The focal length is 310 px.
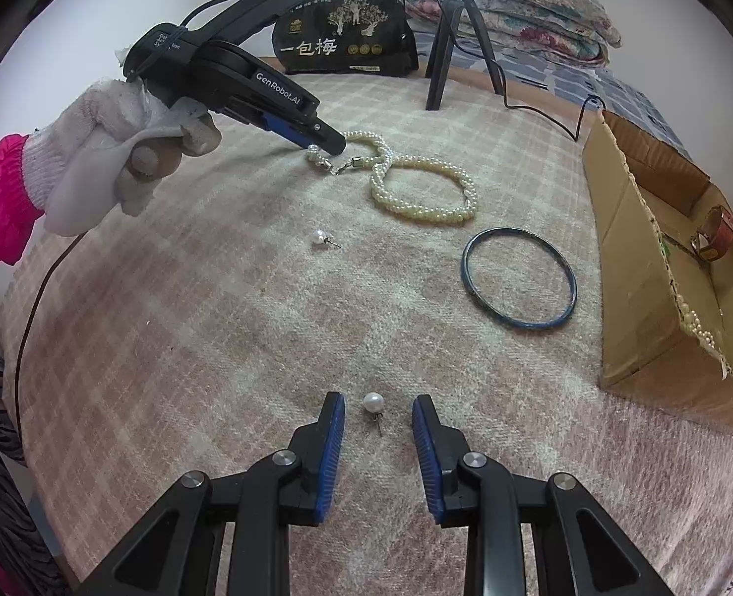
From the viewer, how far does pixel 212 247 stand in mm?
188

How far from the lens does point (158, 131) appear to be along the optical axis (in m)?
0.134

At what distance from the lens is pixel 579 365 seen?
12.5 cm

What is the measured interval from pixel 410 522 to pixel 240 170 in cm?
27.8

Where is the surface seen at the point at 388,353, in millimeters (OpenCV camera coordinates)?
(10, 26, 139)

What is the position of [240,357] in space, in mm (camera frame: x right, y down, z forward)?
(-64, 29, 144)

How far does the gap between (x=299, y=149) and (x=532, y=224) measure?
20.0cm

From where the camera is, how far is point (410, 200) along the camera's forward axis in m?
0.195

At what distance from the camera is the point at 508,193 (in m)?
0.195

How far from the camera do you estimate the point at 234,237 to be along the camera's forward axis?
0.624ft

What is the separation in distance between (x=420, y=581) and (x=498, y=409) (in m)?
0.084

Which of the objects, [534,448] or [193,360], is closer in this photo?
[534,448]

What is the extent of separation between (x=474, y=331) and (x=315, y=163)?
17.9cm

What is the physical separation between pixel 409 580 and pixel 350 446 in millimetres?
67

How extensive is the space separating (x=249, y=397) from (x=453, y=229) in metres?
0.148

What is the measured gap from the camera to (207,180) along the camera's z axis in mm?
238

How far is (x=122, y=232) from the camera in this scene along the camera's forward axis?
22.1 centimetres

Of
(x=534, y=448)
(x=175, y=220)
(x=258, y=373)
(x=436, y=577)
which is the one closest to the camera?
(x=436, y=577)

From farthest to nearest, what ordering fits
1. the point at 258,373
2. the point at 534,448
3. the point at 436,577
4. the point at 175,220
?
the point at 175,220 > the point at 258,373 > the point at 534,448 > the point at 436,577

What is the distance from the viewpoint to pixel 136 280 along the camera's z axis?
0.183 m

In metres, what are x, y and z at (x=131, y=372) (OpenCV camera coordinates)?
(-0.146, 0.043, 0.144)

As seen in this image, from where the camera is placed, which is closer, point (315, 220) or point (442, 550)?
point (442, 550)

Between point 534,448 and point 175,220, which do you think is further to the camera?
point 175,220
